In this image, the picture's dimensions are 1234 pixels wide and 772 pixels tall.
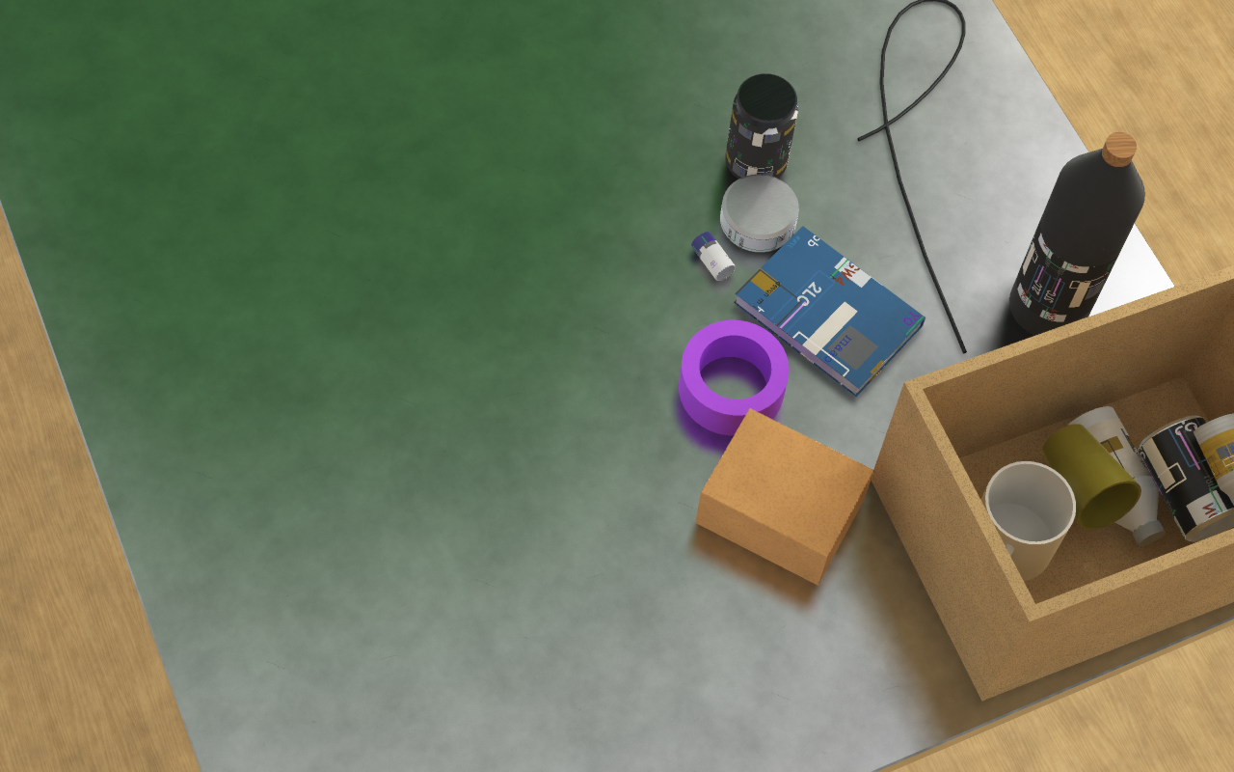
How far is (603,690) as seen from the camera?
2.035 metres

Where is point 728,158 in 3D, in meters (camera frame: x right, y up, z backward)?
(0.125, 0.254, -2.305)

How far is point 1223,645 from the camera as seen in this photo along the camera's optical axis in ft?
10.064

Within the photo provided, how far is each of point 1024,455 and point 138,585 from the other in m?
0.925

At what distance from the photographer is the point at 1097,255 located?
2.080m

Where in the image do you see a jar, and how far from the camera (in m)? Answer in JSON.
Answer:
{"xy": [762, 126], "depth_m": 2.213}

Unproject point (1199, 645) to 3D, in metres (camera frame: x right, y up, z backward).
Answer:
(0.869, -0.386, -3.066)

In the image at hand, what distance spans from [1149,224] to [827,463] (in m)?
1.530

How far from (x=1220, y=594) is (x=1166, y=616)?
0.060 meters

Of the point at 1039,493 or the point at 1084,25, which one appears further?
the point at 1084,25

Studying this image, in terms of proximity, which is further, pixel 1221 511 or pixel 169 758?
pixel 169 758

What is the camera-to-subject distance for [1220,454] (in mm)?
2016

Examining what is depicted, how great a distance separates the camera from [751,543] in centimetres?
209.3

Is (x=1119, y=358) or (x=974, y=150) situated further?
(x=974, y=150)

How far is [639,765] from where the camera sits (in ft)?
6.566

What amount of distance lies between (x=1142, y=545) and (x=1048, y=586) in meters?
0.106

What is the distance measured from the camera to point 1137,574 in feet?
6.149

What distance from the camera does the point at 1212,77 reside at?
11.639 ft
